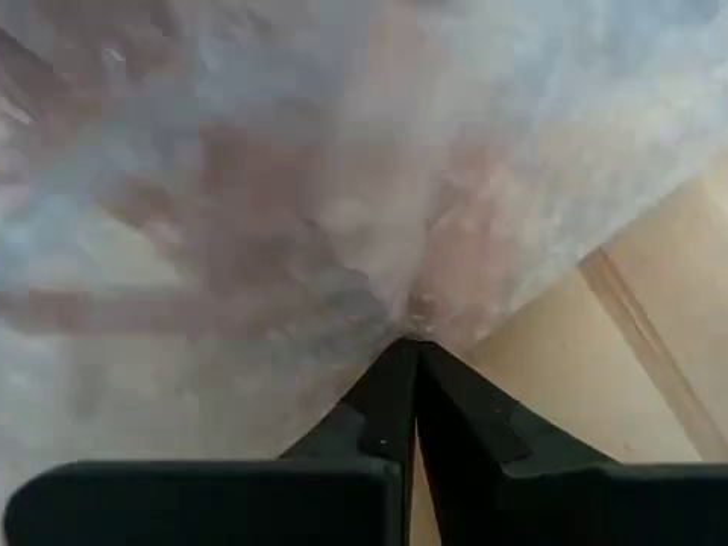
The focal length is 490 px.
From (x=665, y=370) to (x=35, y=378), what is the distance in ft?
0.505

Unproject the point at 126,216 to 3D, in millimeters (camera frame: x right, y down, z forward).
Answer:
(-56, -13, 116)

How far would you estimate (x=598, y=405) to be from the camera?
123mm

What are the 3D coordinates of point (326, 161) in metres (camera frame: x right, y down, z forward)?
(-0.009, -0.027, 0.117)

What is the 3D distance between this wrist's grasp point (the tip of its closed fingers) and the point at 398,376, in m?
0.026

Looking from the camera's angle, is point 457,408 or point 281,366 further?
point 281,366

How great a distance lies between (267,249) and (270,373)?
0.030 meters

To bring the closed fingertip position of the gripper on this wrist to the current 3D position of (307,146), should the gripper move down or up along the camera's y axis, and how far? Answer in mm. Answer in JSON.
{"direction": "up", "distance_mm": 50}

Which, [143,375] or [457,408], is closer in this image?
[457,408]

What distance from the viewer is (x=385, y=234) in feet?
0.395

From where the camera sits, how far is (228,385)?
11.8cm

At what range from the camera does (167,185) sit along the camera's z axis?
4.53 inches

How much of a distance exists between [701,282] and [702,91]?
2.16 inches

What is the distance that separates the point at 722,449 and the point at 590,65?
0.100 meters

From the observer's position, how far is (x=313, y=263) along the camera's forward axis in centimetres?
11.9

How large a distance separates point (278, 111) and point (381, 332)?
0.057 meters

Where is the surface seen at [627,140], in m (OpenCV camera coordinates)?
(0.073, -0.037, 0.134)

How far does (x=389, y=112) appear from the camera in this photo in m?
0.118

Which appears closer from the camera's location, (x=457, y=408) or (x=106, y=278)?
(x=457, y=408)

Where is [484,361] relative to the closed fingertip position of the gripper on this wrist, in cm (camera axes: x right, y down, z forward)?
(2.1, 0.4, 2.3)

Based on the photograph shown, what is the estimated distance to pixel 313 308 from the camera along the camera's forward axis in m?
0.119

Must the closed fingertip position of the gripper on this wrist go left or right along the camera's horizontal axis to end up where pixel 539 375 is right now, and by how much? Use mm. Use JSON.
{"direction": "right", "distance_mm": 35}

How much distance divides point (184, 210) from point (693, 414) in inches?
5.19

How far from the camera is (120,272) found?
0.116 meters

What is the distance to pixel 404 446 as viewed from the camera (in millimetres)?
62
